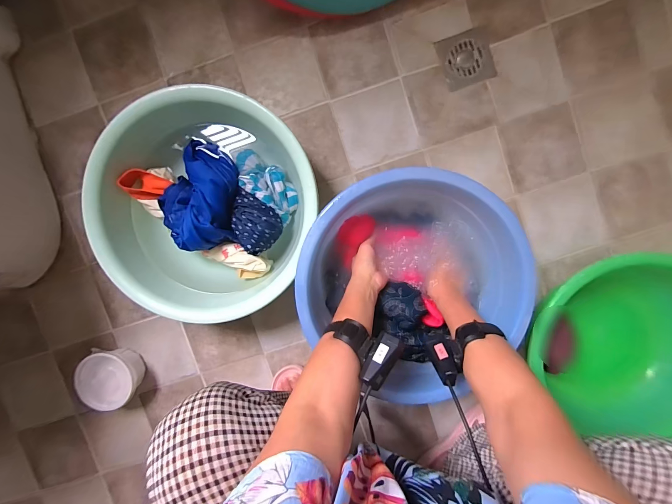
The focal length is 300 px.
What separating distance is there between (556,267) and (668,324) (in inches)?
8.04

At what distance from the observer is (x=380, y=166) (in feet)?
1.995

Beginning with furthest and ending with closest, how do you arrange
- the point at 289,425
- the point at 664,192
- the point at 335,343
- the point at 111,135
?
the point at 664,192, the point at 111,135, the point at 335,343, the point at 289,425

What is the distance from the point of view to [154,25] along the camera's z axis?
58.5cm

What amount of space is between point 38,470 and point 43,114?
79.6cm

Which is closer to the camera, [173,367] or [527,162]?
[527,162]

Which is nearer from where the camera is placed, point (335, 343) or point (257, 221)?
point (335, 343)

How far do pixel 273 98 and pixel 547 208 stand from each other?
1.935ft

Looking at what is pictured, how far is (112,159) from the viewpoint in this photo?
49.7 cm

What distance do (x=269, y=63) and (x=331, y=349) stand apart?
559 mm

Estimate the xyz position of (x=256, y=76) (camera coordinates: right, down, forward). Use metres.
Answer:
(-0.160, -0.352, 0.595)

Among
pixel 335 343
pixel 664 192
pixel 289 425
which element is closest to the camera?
pixel 289 425

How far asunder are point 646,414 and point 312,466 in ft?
2.314

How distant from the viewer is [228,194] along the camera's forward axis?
21.87 inches

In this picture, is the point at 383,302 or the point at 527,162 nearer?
the point at 383,302

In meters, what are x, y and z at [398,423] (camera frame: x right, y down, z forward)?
(0.137, 0.376, 0.648)

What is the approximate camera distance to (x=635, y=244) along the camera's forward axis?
1.881ft

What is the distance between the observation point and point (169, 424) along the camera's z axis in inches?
11.30

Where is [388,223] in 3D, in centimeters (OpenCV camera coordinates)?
(9.6, -5.1, 54.3)

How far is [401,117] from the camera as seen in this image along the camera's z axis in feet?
1.945

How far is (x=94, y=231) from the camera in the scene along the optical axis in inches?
19.81

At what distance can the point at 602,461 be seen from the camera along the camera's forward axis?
0.329m

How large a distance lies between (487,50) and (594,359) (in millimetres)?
678
